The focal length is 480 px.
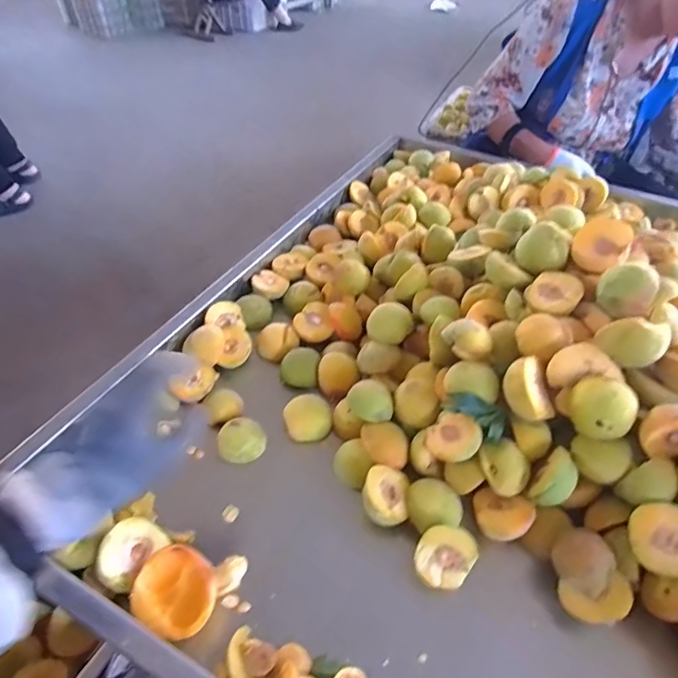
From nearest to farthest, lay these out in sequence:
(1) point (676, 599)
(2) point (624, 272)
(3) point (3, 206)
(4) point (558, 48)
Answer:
(1) point (676, 599), (2) point (624, 272), (4) point (558, 48), (3) point (3, 206)

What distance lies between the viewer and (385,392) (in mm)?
566

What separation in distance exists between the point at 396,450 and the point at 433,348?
125mm

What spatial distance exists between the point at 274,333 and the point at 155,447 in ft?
0.991

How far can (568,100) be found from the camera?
1023mm

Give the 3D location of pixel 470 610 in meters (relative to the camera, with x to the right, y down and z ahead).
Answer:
(0.129, 0.265, 0.464)

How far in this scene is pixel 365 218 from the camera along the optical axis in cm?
85.6

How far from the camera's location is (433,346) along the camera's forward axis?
555mm

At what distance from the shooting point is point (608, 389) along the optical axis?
0.447 meters

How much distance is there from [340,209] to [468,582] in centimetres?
66.8

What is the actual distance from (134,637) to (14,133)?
192.0cm

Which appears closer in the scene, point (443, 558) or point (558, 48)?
point (443, 558)

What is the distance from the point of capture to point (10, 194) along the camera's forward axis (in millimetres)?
1499

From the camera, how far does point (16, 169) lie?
159.4cm

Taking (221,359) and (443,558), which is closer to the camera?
(443,558)

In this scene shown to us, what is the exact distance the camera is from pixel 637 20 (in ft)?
3.055

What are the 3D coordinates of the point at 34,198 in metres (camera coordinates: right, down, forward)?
(-0.990, -0.458, 1.557)

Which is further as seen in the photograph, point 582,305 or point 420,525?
point 582,305

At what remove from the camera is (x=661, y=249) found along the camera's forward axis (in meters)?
0.568

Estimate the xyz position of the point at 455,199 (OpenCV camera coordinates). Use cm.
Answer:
(21.8, -26.1, 88.7)

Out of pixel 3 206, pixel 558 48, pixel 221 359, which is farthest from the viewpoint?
pixel 3 206

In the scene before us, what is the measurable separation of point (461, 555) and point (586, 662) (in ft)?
0.444

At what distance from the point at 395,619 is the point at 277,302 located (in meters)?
0.461
